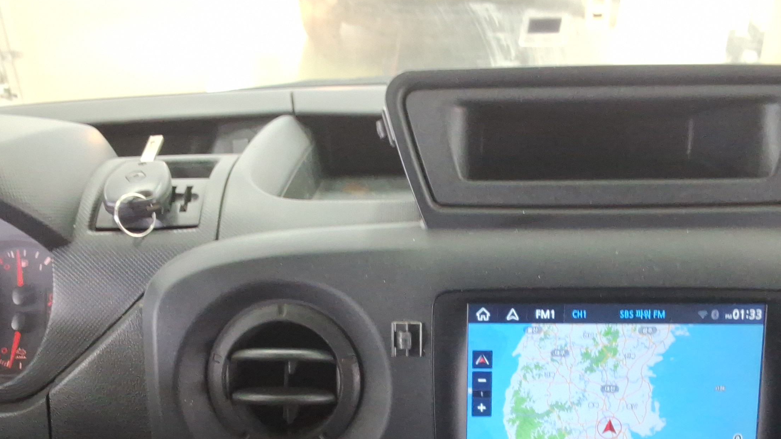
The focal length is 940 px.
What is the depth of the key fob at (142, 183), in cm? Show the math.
Edge pixels: (103, 191), (171, 191)
Real span: about 4.2 cm
Span in the image = 171 - 103 = 68 px
Distance = focal length * real span / span in the image = 940 * 4.2 / 68 = 58.1 cm
